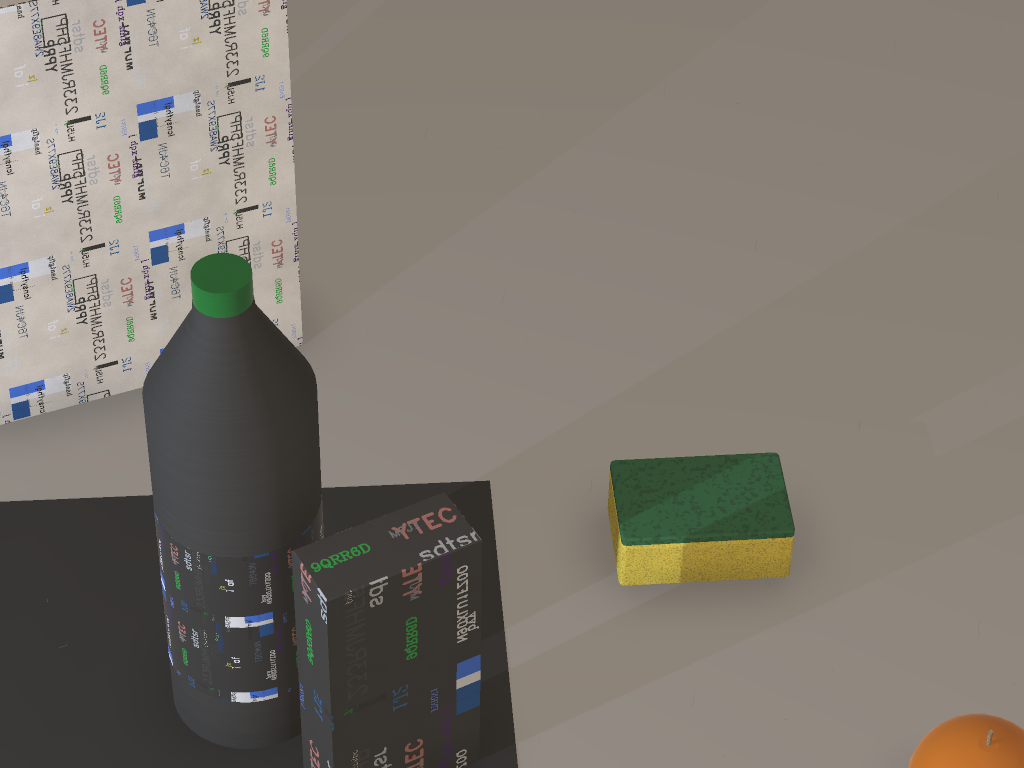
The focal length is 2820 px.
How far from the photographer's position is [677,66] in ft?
6.584

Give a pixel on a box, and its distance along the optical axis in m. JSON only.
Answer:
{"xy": [391, 641], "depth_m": 1.444}

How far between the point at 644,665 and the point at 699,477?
122 mm

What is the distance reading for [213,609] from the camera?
1.477 metres

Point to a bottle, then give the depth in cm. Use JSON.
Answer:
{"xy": [232, 507], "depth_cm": 142.2}

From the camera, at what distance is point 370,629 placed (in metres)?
1.429

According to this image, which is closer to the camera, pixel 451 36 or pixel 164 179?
pixel 164 179

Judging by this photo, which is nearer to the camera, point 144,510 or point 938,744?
point 938,744

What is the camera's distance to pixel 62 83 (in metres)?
1.582

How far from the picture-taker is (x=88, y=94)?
1.594 m

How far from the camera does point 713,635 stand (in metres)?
1.621

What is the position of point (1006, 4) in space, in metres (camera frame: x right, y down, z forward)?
(0.362, -0.278, 2.067)

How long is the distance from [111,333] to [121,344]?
12mm

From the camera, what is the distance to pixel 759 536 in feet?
5.332

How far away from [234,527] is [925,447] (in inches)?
19.62

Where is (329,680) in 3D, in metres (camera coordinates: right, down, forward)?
(-0.093, 0.151, 1.439)

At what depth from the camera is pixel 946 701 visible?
158.8 centimetres

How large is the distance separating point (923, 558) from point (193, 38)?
1.714 ft

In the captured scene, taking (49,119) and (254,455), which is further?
(49,119)
